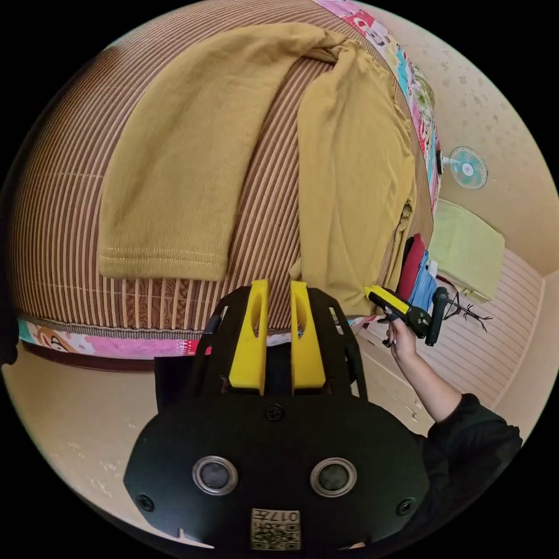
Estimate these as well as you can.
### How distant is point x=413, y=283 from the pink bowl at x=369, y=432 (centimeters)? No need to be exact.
I don't see a pink bowl.

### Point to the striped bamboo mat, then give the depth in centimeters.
x=262, y=191, 17 centimetres

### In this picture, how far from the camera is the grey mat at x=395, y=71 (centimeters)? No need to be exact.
I can't spot any grey mat.

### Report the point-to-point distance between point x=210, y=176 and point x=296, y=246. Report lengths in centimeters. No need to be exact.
15 centimetres.

